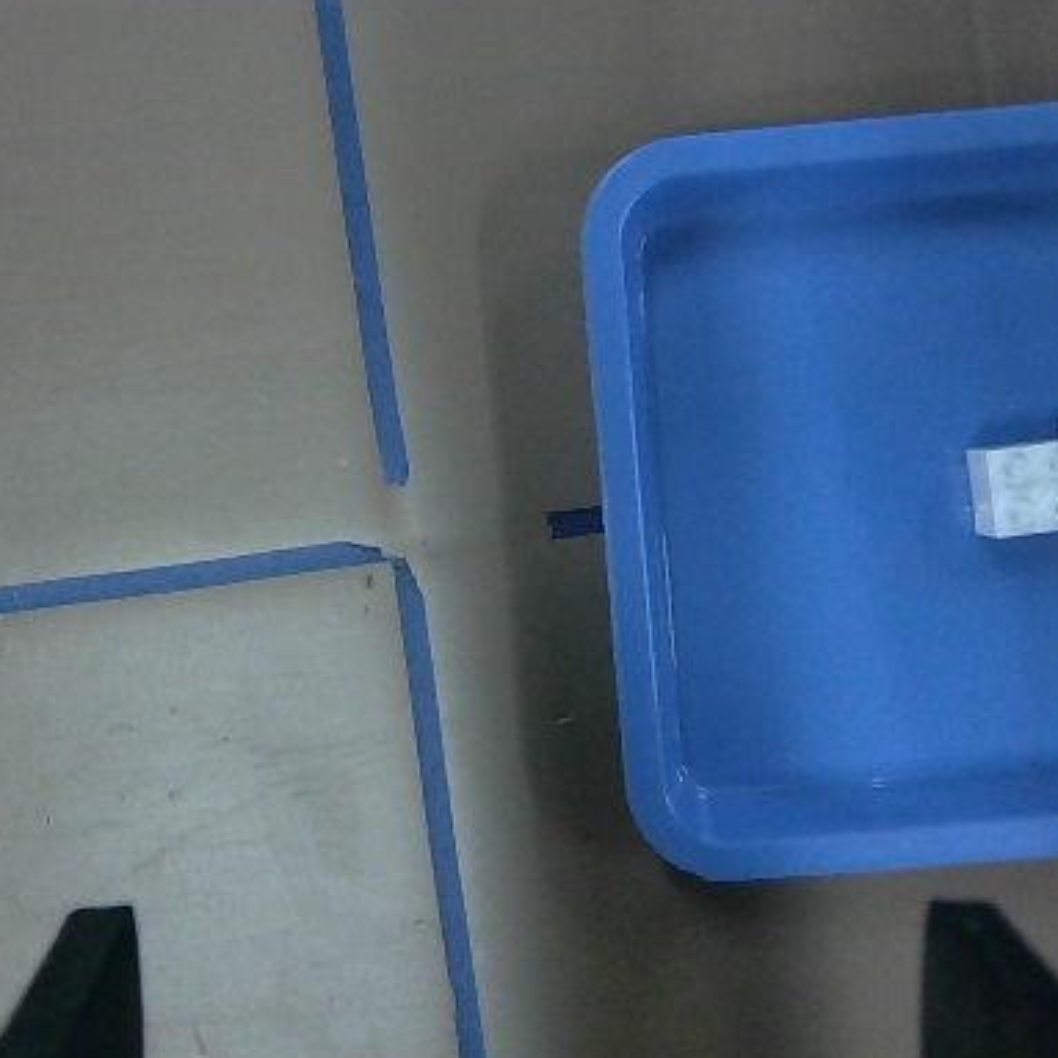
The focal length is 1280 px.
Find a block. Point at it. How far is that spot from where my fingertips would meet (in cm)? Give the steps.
Where the fingertips would meet: pixel (537, 917), depth ≈ 16.0 cm
Block: pixel (1023, 482), depth ≈ 46.2 cm
Forward = object depth - fingertip depth = 46.2 - 16.0 = 30.2 cm
Right of the fingertips ≈ 19.9 cm
Down from the fingertips ≈ -4.9 cm
Straight-line distance = √(forward² + right² + down²) = √(30.2² + 19.9² + (-4.9)²) = 36.5 cm
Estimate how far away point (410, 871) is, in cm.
49.5
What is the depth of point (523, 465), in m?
0.488
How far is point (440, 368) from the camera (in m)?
0.488
